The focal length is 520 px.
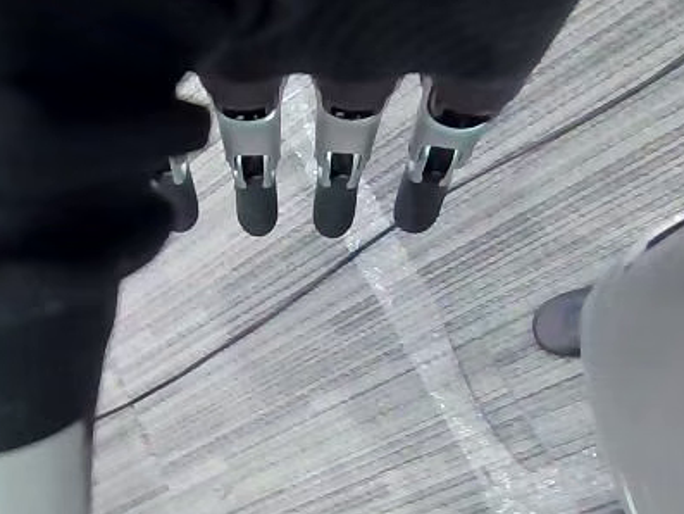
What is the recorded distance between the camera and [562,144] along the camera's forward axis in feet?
1.971

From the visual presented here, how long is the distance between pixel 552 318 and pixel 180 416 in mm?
473

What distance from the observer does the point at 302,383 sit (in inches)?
25.14

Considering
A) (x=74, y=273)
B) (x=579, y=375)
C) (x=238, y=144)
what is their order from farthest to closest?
(x=579, y=375) → (x=238, y=144) → (x=74, y=273)

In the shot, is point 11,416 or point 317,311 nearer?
point 11,416

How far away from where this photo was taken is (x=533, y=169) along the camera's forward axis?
604mm

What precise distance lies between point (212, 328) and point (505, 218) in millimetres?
376

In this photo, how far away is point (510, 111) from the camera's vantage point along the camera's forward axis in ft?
2.018

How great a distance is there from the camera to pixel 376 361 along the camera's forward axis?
2.037 feet

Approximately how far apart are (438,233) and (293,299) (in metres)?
0.186

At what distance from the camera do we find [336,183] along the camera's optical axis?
6.79 inches

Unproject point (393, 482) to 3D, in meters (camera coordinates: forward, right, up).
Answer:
(0.601, 0.063, -0.266)

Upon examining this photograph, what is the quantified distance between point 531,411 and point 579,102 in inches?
12.67

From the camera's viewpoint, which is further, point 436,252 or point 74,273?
point 436,252

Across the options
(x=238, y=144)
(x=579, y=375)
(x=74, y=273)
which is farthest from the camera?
(x=579, y=375)

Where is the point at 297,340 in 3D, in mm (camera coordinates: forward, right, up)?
(647, -55, -106)

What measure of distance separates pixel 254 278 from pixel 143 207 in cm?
61.4

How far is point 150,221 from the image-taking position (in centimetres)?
6.2

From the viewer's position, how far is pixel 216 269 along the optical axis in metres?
0.681

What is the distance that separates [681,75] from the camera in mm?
583

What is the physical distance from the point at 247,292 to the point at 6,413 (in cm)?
62.2

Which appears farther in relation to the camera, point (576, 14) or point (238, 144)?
point (576, 14)

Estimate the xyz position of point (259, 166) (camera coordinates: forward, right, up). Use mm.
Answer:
(158, -25, 27)
